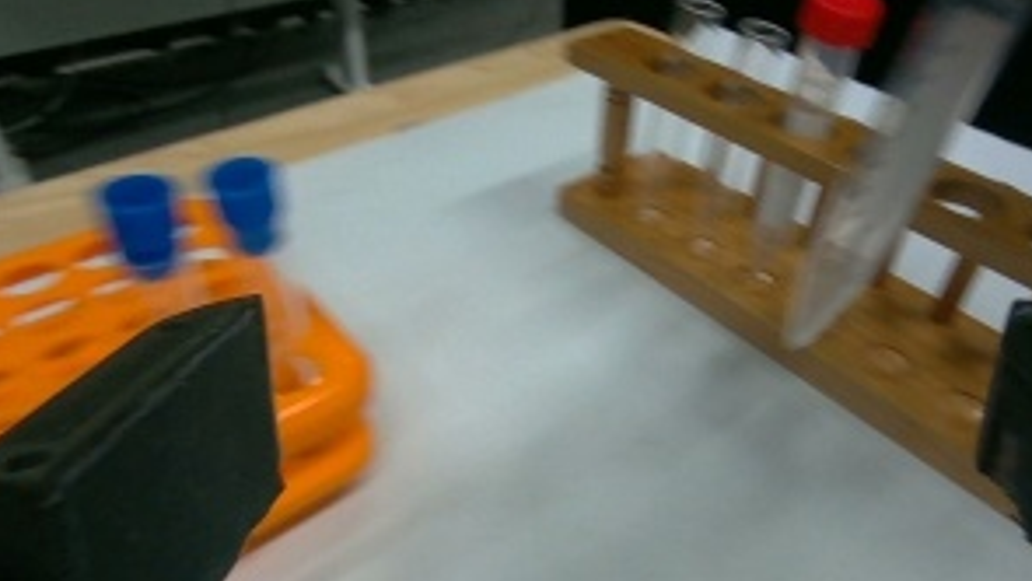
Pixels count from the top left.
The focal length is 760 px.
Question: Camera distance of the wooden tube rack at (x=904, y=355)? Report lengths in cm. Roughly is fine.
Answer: 28 cm from the camera.

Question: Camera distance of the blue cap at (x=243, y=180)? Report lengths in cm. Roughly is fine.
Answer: 17 cm from the camera.

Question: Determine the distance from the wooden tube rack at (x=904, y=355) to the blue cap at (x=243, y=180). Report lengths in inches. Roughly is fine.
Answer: Around 9 in, point to point.

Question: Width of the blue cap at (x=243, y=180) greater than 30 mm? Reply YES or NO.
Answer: NO

